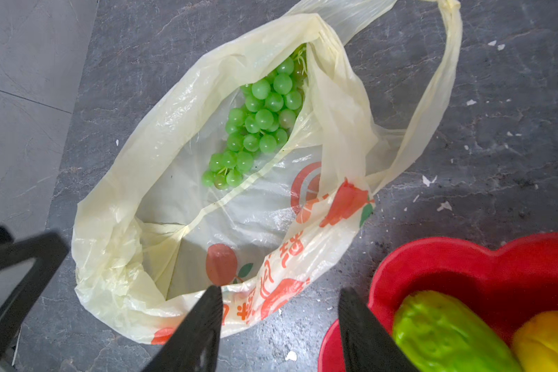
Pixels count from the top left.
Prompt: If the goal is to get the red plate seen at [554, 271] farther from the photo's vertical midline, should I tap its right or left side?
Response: Left

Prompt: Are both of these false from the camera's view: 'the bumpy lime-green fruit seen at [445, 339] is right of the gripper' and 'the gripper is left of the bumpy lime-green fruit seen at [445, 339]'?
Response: No

